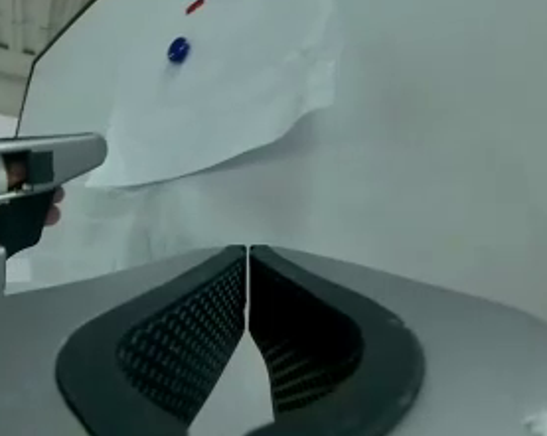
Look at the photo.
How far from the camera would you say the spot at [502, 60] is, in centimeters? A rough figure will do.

13 cm

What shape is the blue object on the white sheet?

The blue object is round.

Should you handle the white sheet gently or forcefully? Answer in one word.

Gently

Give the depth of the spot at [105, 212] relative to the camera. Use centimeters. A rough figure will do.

32 cm

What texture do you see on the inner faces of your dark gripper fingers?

They have a grid-like, ridged texture.

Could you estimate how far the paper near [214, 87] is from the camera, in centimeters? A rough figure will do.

24 cm

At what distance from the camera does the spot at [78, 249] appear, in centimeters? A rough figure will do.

35 cm

